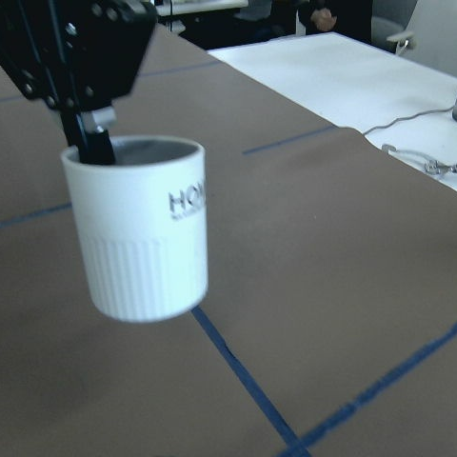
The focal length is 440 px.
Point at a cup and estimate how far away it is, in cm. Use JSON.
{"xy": [140, 213], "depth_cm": 27.6}
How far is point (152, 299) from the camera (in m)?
0.31
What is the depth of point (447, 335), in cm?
41.3
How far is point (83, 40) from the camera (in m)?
0.26
